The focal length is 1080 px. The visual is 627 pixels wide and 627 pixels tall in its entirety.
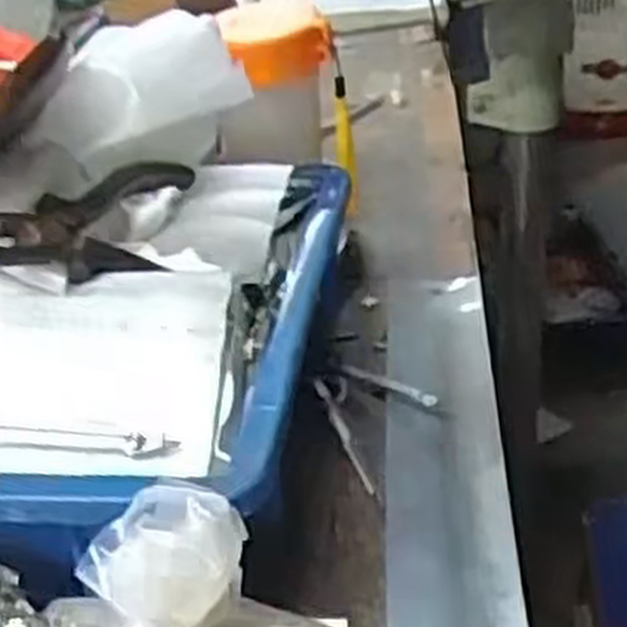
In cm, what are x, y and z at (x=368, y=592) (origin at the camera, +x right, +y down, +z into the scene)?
(2.2, 11.1, 42.7)

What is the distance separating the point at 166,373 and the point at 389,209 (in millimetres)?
342

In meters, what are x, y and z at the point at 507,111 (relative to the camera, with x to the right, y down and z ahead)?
(0.145, -0.150, 0.806)

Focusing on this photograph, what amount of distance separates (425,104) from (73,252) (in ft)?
1.76

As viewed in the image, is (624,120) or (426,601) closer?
(426,601)

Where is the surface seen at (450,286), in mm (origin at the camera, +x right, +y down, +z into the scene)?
(79, -16, 619)

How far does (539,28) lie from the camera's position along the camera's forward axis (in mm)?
750

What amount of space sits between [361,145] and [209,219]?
1.043 feet

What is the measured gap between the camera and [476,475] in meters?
0.48

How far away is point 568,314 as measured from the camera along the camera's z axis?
1.73 meters

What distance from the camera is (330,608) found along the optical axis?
41.9 centimetres

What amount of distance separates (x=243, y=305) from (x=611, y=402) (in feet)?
4.03

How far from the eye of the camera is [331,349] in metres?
0.58

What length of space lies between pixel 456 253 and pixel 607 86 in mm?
1937

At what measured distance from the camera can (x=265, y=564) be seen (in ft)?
1.43

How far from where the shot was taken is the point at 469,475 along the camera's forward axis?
0.48 metres

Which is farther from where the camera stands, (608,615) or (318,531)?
(608,615)

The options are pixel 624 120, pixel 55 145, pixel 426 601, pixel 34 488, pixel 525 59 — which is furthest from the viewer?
pixel 624 120

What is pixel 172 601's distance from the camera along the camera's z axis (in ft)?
1.00

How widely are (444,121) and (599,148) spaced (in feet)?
5.56

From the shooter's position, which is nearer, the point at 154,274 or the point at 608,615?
the point at 154,274

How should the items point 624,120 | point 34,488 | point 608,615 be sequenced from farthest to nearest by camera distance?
point 624,120, point 608,615, point 34,488

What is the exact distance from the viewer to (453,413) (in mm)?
513
